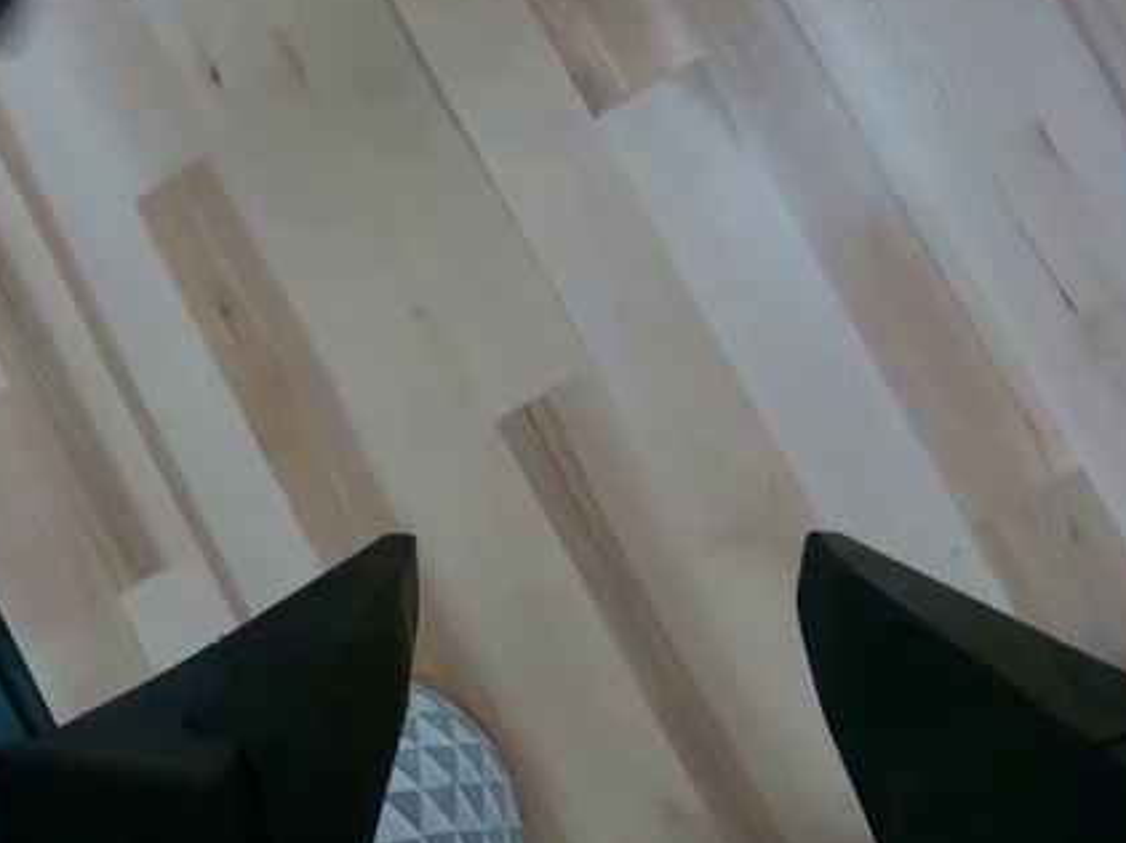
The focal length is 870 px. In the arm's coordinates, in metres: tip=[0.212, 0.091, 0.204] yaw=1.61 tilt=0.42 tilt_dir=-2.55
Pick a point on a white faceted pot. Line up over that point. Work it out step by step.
White faceted pot: at (449, 833)
Spot straight below the gripper: (697, 475)
Error right in the image: about -0.069 m
Error up in the image: about -0.104 m
Image right, in the arm's axes = (cos(yaw), sin(yaw)) = (cos(1.61), sin(1.61)) = (-0.039, 0.999)
Image up, in the arm's axes = (-sin(yaw), cos(yaw)) = (-0.999, -0.039)
Move = error right * image right + error up * image up = -0.069 * (-0.039, 0.999) + (-0.104) * (-0.999, -0.039) = (0.107, -0.065) m
New position = tip + move = (0.212, 0.091) + (0.107, -0.065) = (0.319, 0.026) m
Distance to move = sqrt(0.107^2 + (-0.065)^2) = 0.125 m
Already lined up (within 0.02 m)? 0.125 >= 0.02, so no
